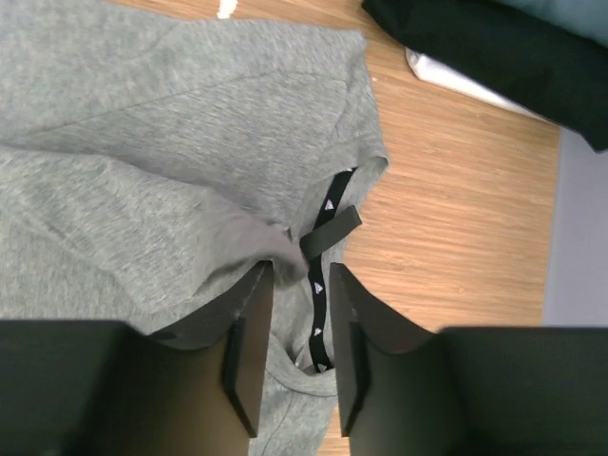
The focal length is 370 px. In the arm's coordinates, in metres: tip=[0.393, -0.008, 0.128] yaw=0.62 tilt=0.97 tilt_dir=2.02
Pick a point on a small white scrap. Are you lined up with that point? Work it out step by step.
Small white scrap: pixel (226, 14)
Where the gripper would land if lowered straight down: (262, 264)
Gap right in the picture ≈ -0.029 m
Gap up in the picture ≈ 0.172 m
Picture right, in the arm's axes = (cos(yaw), sin(yaw)) = (cos(0.62), sin(0.62)) = (0.814, 0.581)
Picture up, in the arm's axes = (-sin(yaw), cos(yaw)) = (-0.581, 0.814)
Move = gap right · picture right + gap up · picture up = -0.029 · (0.814, 0.581) + 0.172 · (-0.581, 0.814) = (-0.124, 0.123) m
Target = tip + move = (0.393, -0.008) + (-0.124, 0.123) = (0.269, 0.115) m
Length of the move = √((-0.124)² + 0.123²) = 0.175 m
Lined up (within 0.02 m)? 0.175 ≥ 0.02, so no
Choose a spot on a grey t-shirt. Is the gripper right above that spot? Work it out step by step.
Grey t-shirt: pixel (174, 149)
Where the gripper would land if lowered straight down: (262, 264)
Gap right in the picture ≈ -0.060 m
Gap up in the picture ≈ 0.075 m
Picture right, in the arm's axes = (cos(yaw), sin(yaw)) = (cos(0.62), sin(0.62)) = (0.814, 0.581)
Picture up, in the arm's axes = (-sin(yaw), cos(yaw)) = (-0.581, 0.814)
Move = gap right · picture right + gap up · picture up = -0.060 · (0.814, 0.581) + 0.075 · (-0.581, 0.814) = (-0.092, 0.026) m
Target = tip + move = (0.393, -0.008) + (-0.092, 0.026) = (0.301, 0.018) m
Length of the move = √((-0.092)² + 0.026²) = 0.096 m
Lined up (within 0.02 m)? 0.096 ≥ 0.02, so no
